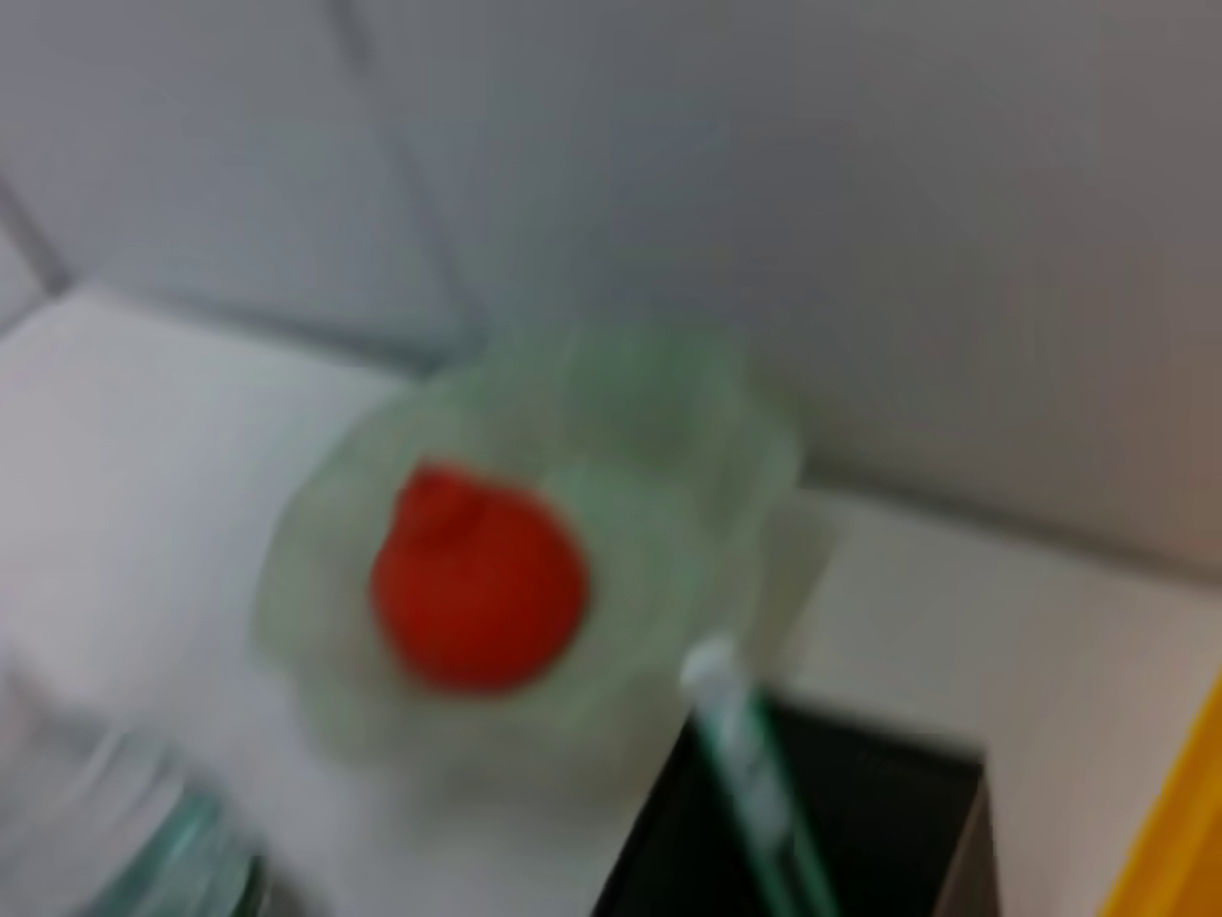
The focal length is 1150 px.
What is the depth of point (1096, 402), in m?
0.401
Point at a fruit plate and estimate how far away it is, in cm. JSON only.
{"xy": [736, 449], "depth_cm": 46.7}
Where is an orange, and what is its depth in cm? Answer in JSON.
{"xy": [480, 591], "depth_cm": 42.6}
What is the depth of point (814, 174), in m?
0.401
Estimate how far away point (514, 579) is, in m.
0.430
